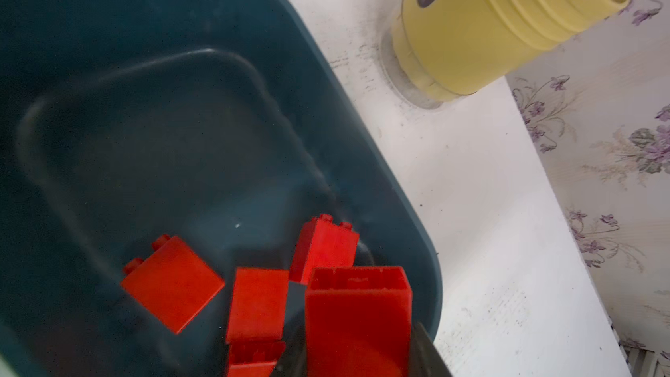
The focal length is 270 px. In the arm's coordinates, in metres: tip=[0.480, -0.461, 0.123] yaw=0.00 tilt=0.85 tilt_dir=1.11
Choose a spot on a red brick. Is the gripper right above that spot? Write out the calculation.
Red brick: pixel (356, 359)
Where the gripper would land: (358, 340)
Gap right in the picture: about -0.007 m
Gap up in the picture: about -0.002 m
Picture right, in the arm's axes = (cos(yaw), sin(yaw)) = (cos(0.00), sin(0.00)) = (1.000, 0.000)
Picture up, in the arm's axes = (-sin(yaw), cos(yaw)) = (0.000, 1.000)
Move = gap right * picture right + gap up * picture up = -0.007 * (1.000, 0.000) + (-0.002) * (0.000, 1.000) = (-0.007, -0.002) m
New position = tip + move = (0.480, -0.461) + (-0.007, -0.002) = (0.473, -0.463) m
Distance to move = sqrt((-0.007)^2 + (-0.002)^2) = 0.007 m
Lined up (within 0.02 m)? 0.007 < 0.02, so yes
